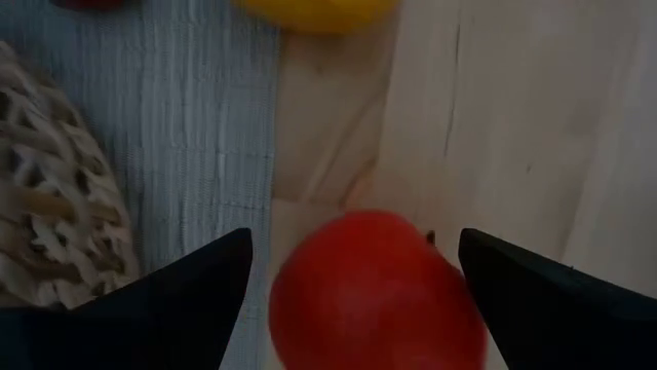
the basket at (67, 252) distance from lens: 11.0cm
side shift to align with the basket at (67, 252): Left 9.8cm
up/down move to align with the basket at (67, 252) (tool frame): Down 0.2cm
